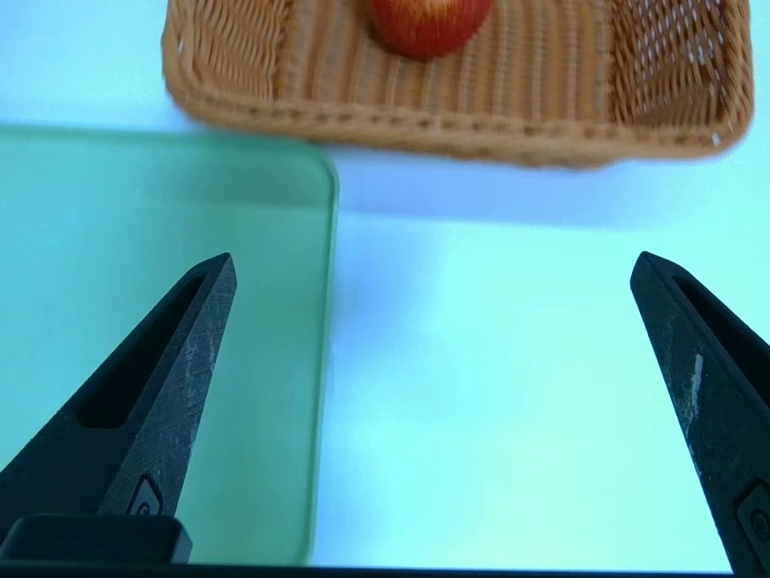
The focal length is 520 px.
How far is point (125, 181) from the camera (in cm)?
32.8
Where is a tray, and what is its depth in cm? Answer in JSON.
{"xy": [69, 240], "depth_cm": 31.9}
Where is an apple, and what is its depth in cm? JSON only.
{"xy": [431, 24], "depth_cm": 30.2}
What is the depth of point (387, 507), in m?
0.292
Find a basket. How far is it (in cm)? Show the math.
Location: (463, 132)
Edge pixels: (166, 84), (752, 84)
Span in the image = 752 - 166 = 586 px
Real span ≈ 29.2 cm
Depth = focal length · real span / span in the image = 520 · 29.2 / 586 = 25.9 cm
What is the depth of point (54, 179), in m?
0.328
